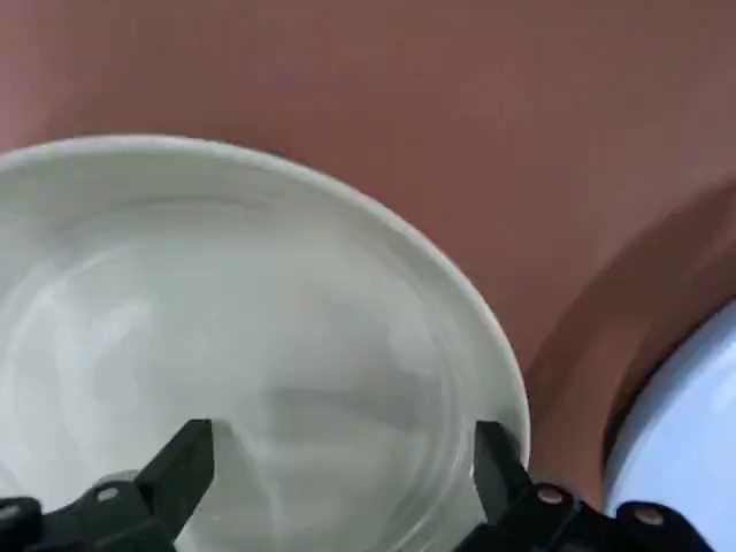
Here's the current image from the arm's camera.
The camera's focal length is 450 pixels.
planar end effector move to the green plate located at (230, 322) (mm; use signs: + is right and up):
-35, 40
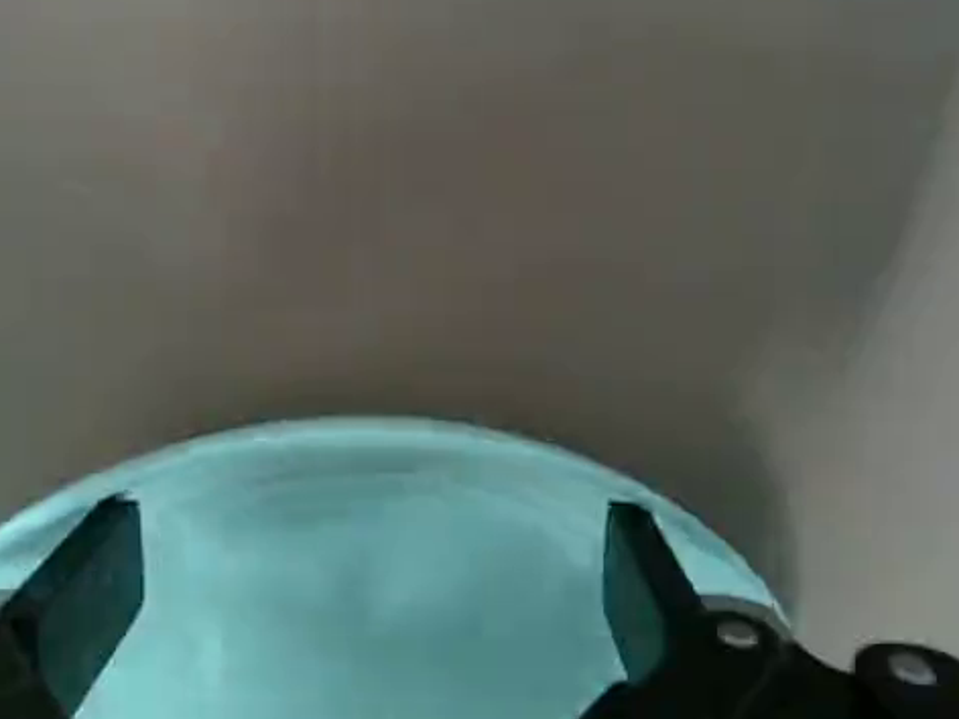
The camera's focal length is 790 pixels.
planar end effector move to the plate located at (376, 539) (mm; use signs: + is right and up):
0, -5
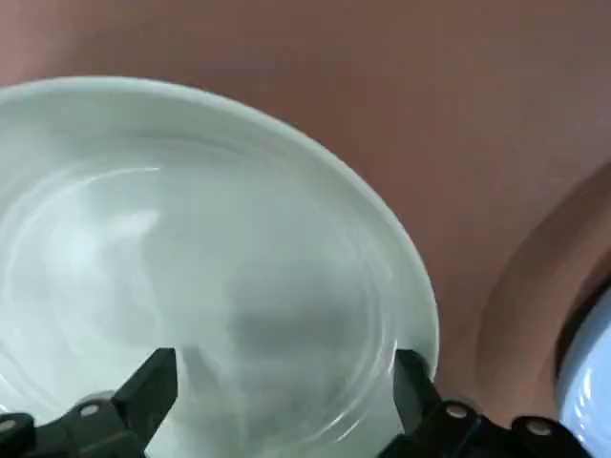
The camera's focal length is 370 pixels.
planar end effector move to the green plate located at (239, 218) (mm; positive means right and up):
-16, 58
